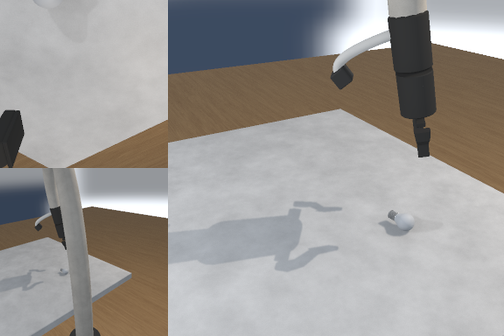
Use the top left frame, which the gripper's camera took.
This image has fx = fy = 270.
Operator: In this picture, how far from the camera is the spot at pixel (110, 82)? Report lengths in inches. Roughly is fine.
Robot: Close to 12 in.
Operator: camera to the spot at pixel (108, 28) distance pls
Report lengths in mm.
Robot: 250 mm from the camera.
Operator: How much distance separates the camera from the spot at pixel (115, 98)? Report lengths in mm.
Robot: Roughly 318 mm.
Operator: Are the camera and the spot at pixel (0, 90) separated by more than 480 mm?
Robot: No.
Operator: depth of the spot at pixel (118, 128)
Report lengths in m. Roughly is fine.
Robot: The spot at pixel (118, 128) sits about 0.36 m away.
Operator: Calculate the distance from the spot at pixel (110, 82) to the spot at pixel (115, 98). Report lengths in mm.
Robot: It comes to 28 mm.
